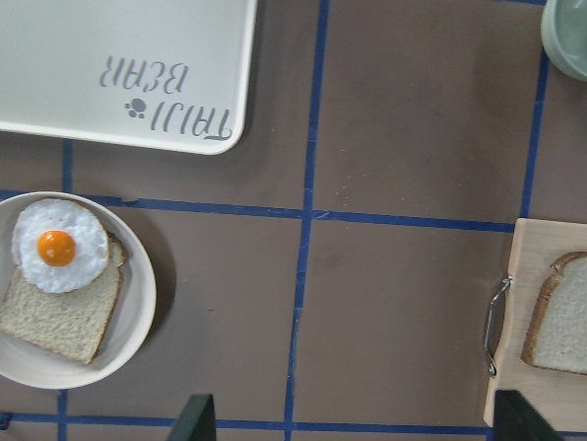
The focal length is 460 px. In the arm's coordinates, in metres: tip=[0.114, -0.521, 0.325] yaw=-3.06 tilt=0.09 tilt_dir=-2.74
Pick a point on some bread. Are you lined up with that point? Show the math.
Bread: pixel (578, 326)
Where the gripper would land: (303, 266)
Error right in the image ≈ 0.295 m
Error up in the image ≈ -0.070 m
Image right, in the arm's axes = (cos(yaw), sin(yaw)) = (cos(-3.06), sin(-3.06)) = (-0.997, -0.082)
Image up, in the arm's axes = (-sin(yaw), cos(yaw)) = (0.082, -0.997)
Move = error right × image right + error up × image up = 0.295 × (-0.997, -0.082) + (-0.070) × (0.082, -0.997) = (-0.300, 0.046) m
New position = tip + move = (0.114, -0.521) + (-0.300, 0.046) = (-0.186, -0.475) m
Distance to move = √((-0.300)² + 0.046²) = 0.304 m
Lined up (within 0.02 m)? 0.304 ≥ 0.02, so no
